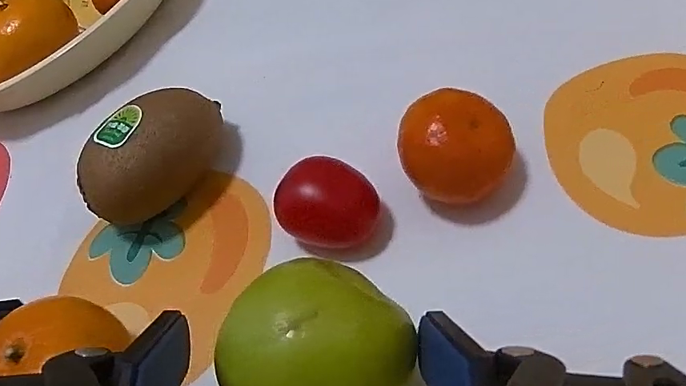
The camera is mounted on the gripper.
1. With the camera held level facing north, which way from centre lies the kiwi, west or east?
west
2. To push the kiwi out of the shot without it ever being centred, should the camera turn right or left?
right
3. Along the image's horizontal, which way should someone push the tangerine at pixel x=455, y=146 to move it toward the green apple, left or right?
left
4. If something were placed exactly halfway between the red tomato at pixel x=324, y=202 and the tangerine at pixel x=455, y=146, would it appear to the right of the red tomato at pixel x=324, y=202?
yes
